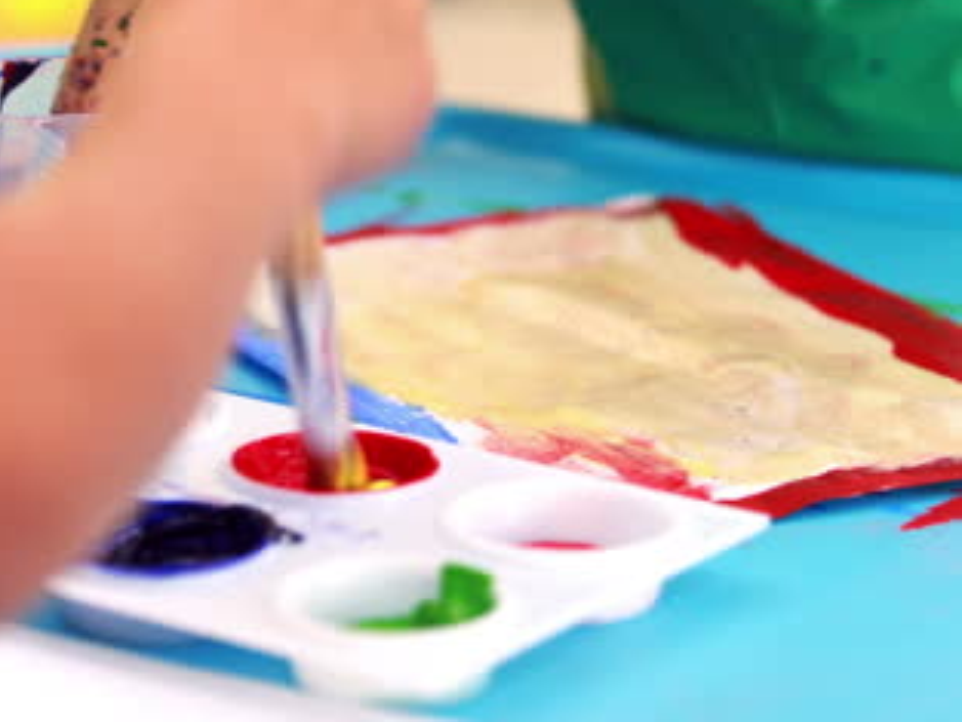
The paintbrush near (315, 361) width? No need to be exact. -> Just about 0.01 meters.
If you measured straight from the paintbrush near (315, 361) to the blue paint blob near (189, 539) with a ruler, what would you get? No need to be exact. -> My estimate is 0.05 meters.
longest dimension the round paint cup near (570, 533)
No need to be exact. -> It measures roughly 0.05 meters.
What's the camera depth reading for the round paint cup near (570, 533)? No need to be exact. -> I'd say 0.68 meters.
Tell me the actual length of the blue paint blob. No need to be exact. -> Around 0.04 meters, longest side.
Along whichever side is longest, how long is the red paint well near (293, 462)? No need to be exact. -> Around 0.04 meters, longest side.
